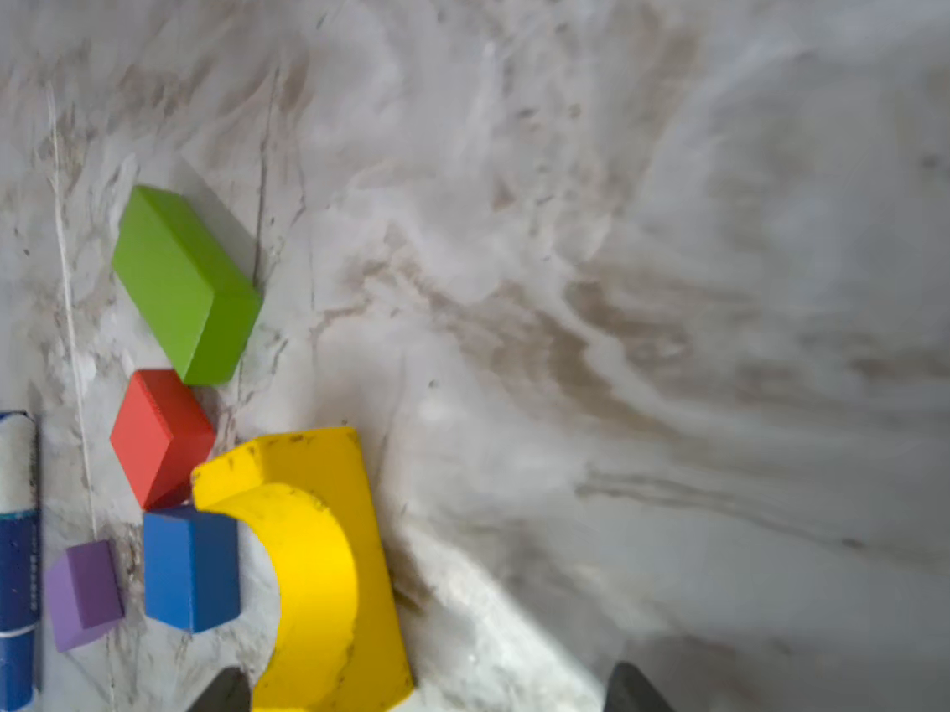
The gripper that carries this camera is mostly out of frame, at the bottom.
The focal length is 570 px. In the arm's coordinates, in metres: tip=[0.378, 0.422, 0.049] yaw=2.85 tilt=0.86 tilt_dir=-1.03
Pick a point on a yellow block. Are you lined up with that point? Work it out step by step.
Yellow block: at (291, 481)
Where the gripper would land, going straight down: (499, 649)
Gap right in the picture ≈ -0.034 m
Gap up in the picture ≈ 0.031 m
Picture right, in the arm's axes = (cos(yaw), sin(yaw)) = (cos(2.85), sin(2.85)) = (-0.958, 0.287)
Picture up, in the arm's axes = (-sin(yaw), cos(yaw)) = (-0.287, -0.958)
Move = gap right × picture right + gap up × picture up = -0.034 × (-0.958, 0.287) + 0.031 × (-0.287, -0.958) = (0.024, -0.039) m
Target = tip + move = (0.378, 0.422) + (0.024, -0.039) = (0.402, 0.383) m
Distance to move = √(0.024² + (-0.039)²) = 0.046 m
Lined up (within 0.02 m)? 0.046 ≥ 0.02, so no
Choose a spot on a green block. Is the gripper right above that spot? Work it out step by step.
Green block: at (196, 300)
Where the gripper would land, going straight down: (499, 649)
Gap right in the picture ≈ -0.084 m
Gap up in the picture ≈ 0.073 m
Picture right, in the arm's axes = (cos(yaw), sin(yaw)) = (cos(2.85), sin(2.85)) = (-0.958, 0.287)
Picture up, in the arm's axes = (-sin(yaw), cos(yaw)) = (-0.287, -0.958)
Move = gap right × picture right + gap up × picture up = -0.084 × (-0.958, 0.287) + 0.073 × (-0.287, -0.958) = (0.060, -0.094) m
Target = tip + move = (0.378, 0.422) + (0.060, -0.094) = (0.438, 0.328) m
Distance to move = √(0.060² + (-0.094)²) = 0.112 m
Lined up (within 0.02 m)? 0.112 ≥ 0.02, so no
